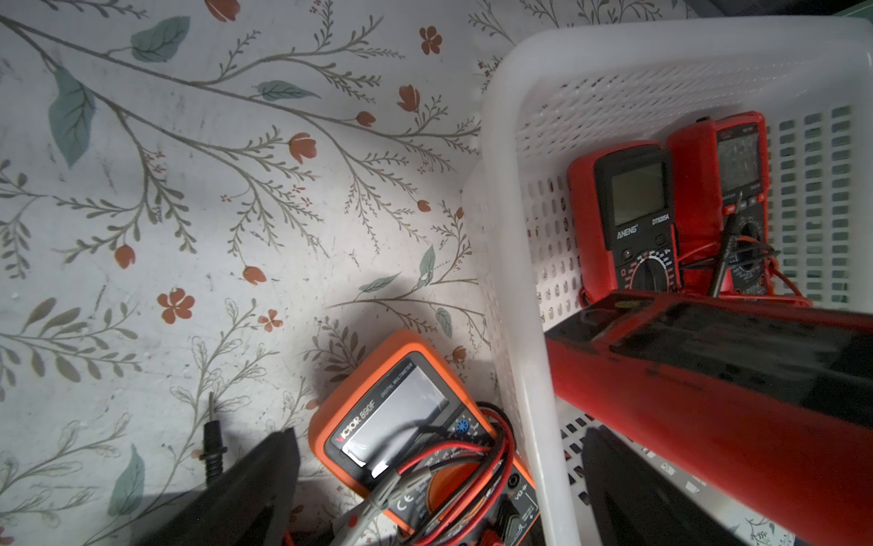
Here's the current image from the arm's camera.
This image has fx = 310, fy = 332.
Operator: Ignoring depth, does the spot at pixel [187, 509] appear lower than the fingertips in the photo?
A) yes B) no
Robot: A
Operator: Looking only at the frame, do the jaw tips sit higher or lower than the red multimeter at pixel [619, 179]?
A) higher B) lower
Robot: B
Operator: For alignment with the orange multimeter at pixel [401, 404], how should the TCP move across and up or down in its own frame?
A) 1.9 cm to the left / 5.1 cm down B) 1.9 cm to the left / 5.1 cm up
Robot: A
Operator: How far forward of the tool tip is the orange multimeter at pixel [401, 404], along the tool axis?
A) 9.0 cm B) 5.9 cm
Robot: B
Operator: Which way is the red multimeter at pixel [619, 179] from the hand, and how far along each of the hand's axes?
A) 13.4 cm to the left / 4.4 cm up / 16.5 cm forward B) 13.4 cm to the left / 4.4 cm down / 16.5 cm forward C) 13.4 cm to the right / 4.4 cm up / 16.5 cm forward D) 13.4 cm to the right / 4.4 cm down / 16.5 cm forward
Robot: C
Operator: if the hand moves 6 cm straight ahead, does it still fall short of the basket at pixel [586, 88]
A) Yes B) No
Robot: A
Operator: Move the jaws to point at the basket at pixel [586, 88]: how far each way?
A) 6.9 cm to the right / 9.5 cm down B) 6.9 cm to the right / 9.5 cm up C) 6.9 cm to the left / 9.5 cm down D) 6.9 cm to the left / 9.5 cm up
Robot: B
